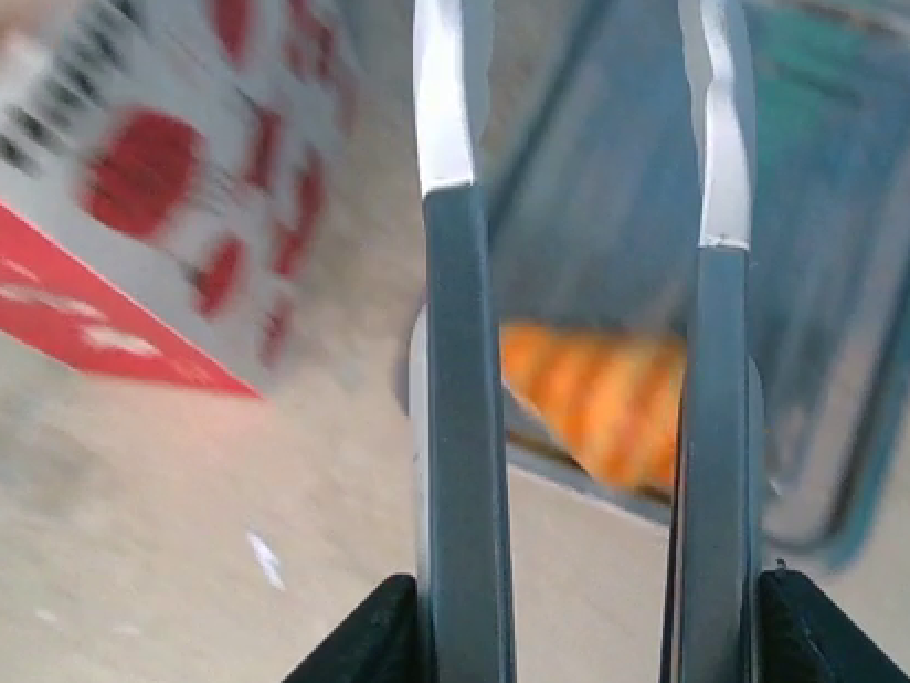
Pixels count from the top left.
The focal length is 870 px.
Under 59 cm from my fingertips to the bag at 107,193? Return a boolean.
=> True
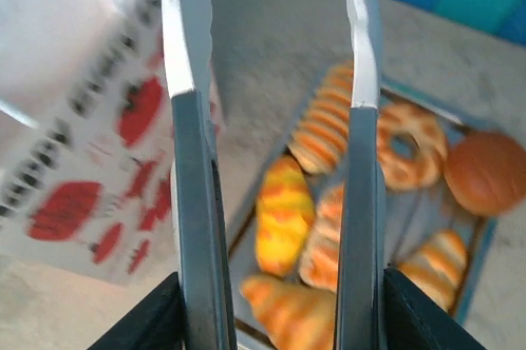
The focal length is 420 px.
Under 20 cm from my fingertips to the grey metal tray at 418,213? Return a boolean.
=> False
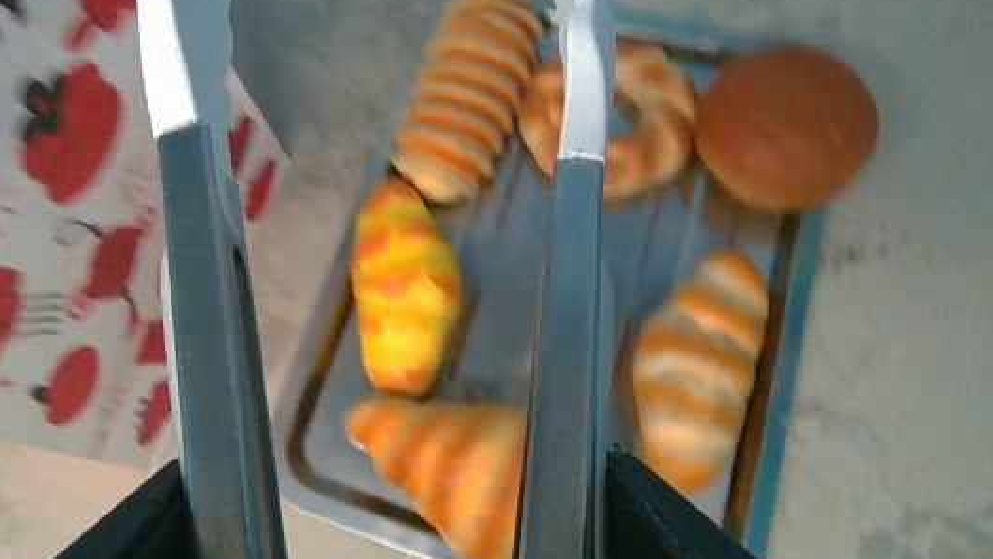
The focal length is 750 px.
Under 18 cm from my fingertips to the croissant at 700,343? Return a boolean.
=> False
